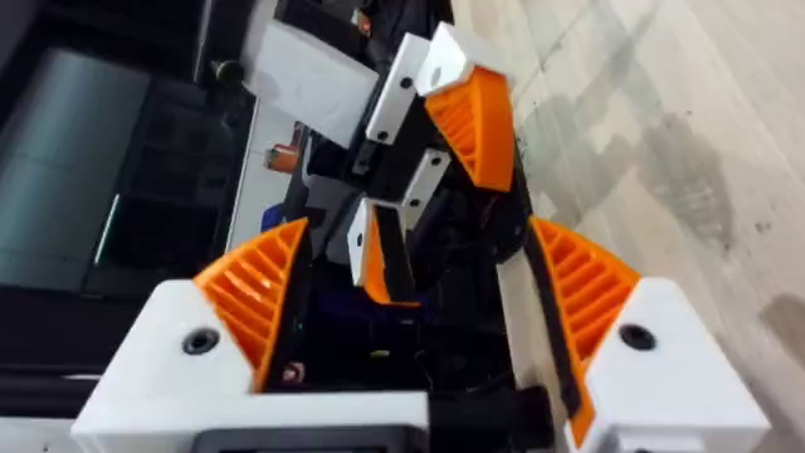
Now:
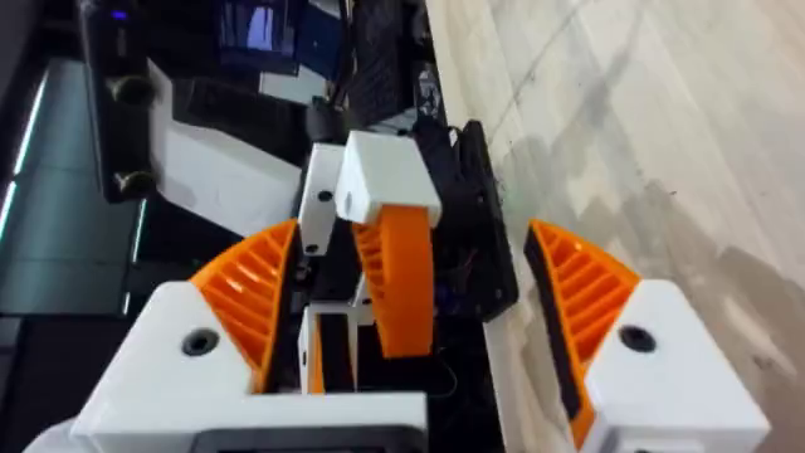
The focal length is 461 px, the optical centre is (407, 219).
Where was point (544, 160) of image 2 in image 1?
[567, 112]
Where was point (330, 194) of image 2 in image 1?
[411, 81]
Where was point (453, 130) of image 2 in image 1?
hidden
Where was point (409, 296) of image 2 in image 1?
[504, 122]
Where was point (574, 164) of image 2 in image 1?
[597, 109]
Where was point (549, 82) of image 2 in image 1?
[575, 48]
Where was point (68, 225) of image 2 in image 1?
[34, 216]
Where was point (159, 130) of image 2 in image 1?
[260, 23]
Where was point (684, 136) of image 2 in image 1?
[700, 67]
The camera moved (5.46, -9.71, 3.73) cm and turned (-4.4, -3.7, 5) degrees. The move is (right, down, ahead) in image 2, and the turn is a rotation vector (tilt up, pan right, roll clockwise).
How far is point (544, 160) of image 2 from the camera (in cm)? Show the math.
In image 1: (567, 112)
Lens distortion: small
Corrected for the turn = (567, 112) rotated by (4.4, 3.7, -5) degrees = (593, 55)
Disparity in y = 55 - 160 = -105 px
Pixels from centre = 55 - 219 = -164 px
Depth = (focal length × move down - pixels from centre × move ahead) / disparity = (461 × (-9.71) - (-164) × 3.73) / (-105) = (-4476.31 - (-611.72)) / (-105) = -3864.59 / (-105) = 36.8 cm
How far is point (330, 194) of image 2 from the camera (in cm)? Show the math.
In image 1: (411, 81)
Lens distortion: small
Corrected for the turn = (411, 81) rotated by (4.4, 3.7, -5) degrees = (427, 40)
Disparity in y = 40 - 194 = -154 px
Pixels from centre = 40 - 219 = -179 px
Depth = (focal length × move down - pixels from centre × move ahead) / disparity = (461 × (-9.71) - (-179) × 3.73) / (-154) = (-4476.31 - (-667.67)) / (-154) = -3808.64 / (-154) = 24.7 cm
